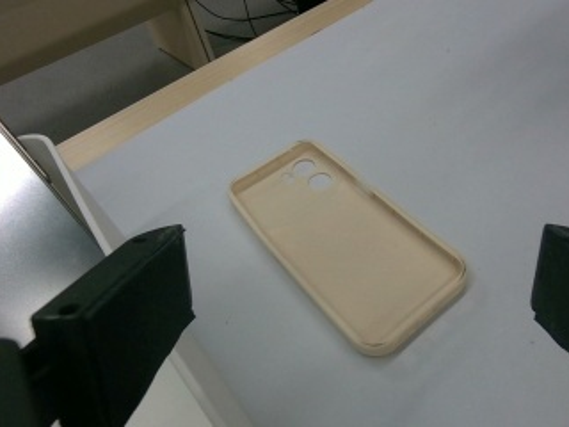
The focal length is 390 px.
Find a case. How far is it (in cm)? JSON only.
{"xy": [351, 241], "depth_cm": 25.2}
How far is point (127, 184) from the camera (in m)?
0.32
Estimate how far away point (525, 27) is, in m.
0.40
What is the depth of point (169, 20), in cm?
167.3
